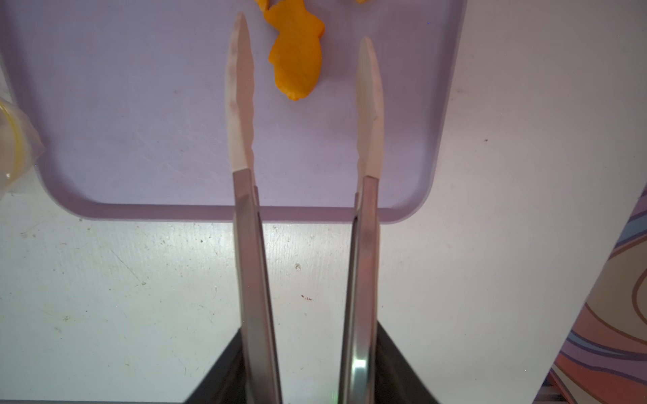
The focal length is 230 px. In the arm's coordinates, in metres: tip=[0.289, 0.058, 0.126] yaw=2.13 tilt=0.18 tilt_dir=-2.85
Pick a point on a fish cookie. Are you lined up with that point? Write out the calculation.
Fish cookie: at (297, 66)
Where the gripper would land: (310, 225)
Error right in the image ≈ -0.009 m
Error up in the image ≈ 0.113 m
Image right, in the arm's axes = (cos(yaw), sin(yaw)) = (cos(2.13), sin(2.13)) = (-0.531, 0.848)
Image up, in the arm's axes = (-sin(yaw), cos(yaw)) = (-0.848, -0.531)
Move = error right * image right + error up * image up = -0.009 * (-0.531, 0.848) + 0.113 * (-0.848, -0.531) = (-0.091, -0.068) m
Target = tip + move = (0.289, 0.058) + (-0.091, -0.068) = (0.198, -0.010) m
Distance to move = sqrt((-0.091)^2 + (-0.068)^2) = 0.114 m
Lined up (within 0.02 m)? 0.114 >= 0.02, so no
